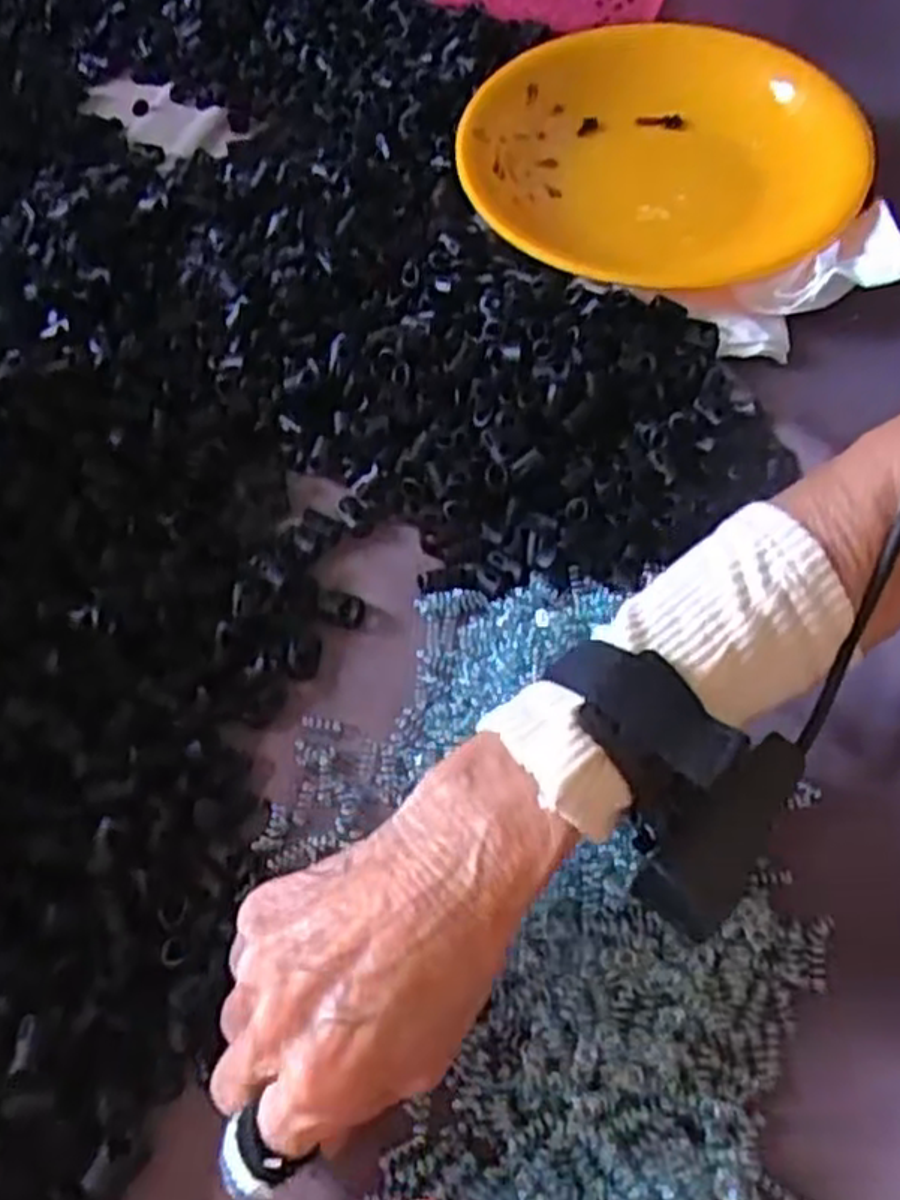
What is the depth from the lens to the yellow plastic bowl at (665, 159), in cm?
60.3
